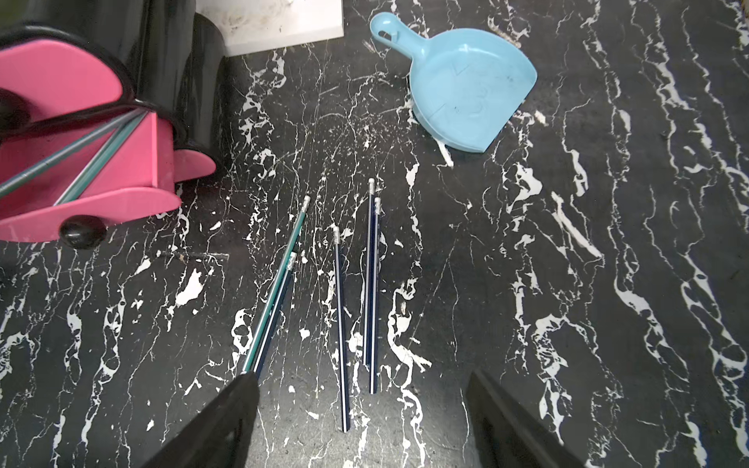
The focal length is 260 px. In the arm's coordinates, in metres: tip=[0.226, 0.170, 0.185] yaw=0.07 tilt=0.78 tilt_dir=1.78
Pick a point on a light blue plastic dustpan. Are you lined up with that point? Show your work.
Light blue plastic dustpan: at (472, 73)
Where the gripper would land, going straight down: (389, 349)
Offset right in the image ~ 0.111 m
Offset up in the image ~ 0.302 m
Image right, in the arm's axes = (cos(yaw), sin(yaw)) = (cos(0.07), sin(0.07)) = (0.998, 0.070)
Image up, in the arm's axes = (-sin(yaw), cos(yaw)) = (-0.070, 0.998)
Move = offset right * image right + offset up * image up = 0.111 * (0.998, 0.070) + 0.302 * (-0.070, 0.998) = (0.090, 0.309) m
New position = tip + move = (0.226, 0.170) + (0.090, 0.309) = (0.316, 0.479) m
Distance to move = sqrt(0.090**2 + 0.309**2) = 0.322 m
Lined up (within 0.02 m)? 0.322 >= 0.02, so no
